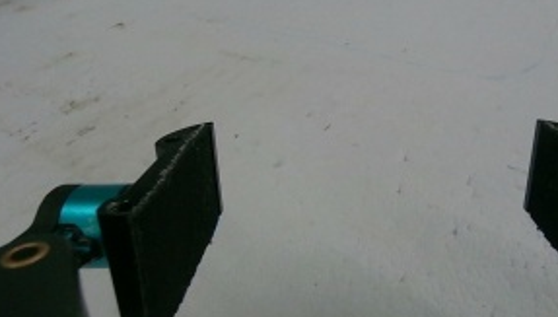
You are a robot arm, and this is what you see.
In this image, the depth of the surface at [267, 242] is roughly 0.160 metres.
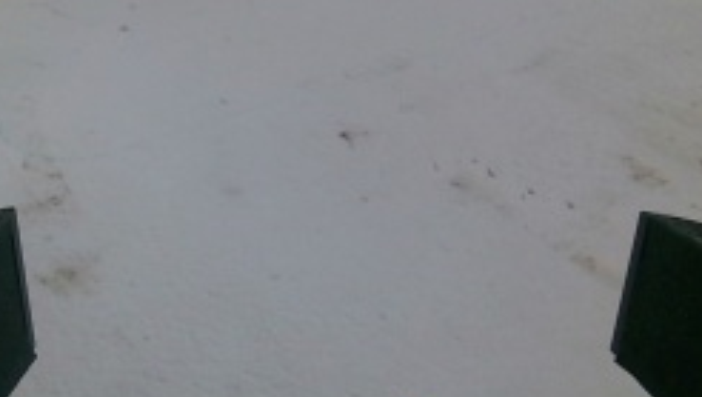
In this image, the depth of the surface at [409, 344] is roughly 0.173 metres.
